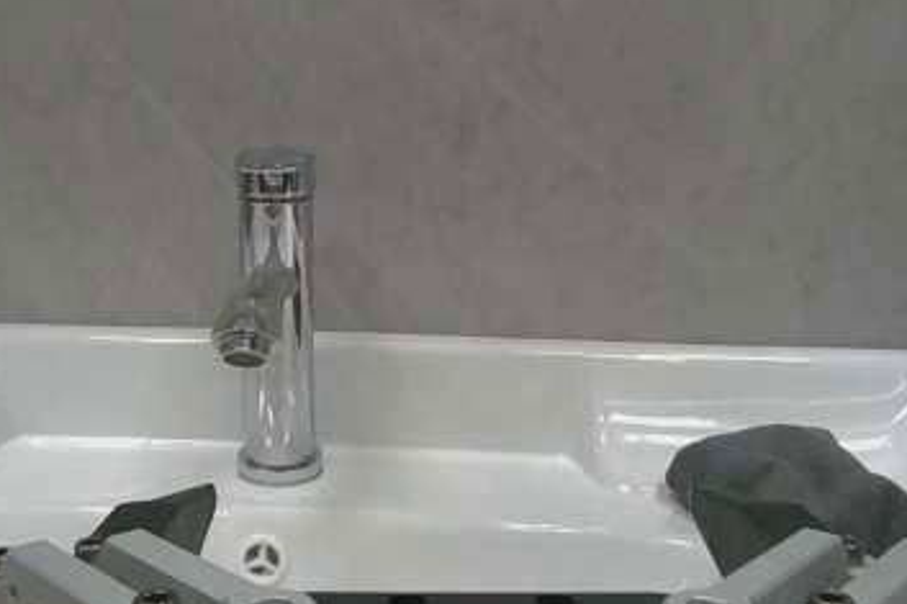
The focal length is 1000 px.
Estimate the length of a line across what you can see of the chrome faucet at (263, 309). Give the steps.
True size: about 18.4 cm
Endpoints: (261, 150), (267, 479)
Apparent size = sqrt((267 - 261)^2 + (479 - 150)^2) = 329 px
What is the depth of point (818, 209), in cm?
59.3
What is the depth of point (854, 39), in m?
0.57
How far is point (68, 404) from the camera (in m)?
0.60
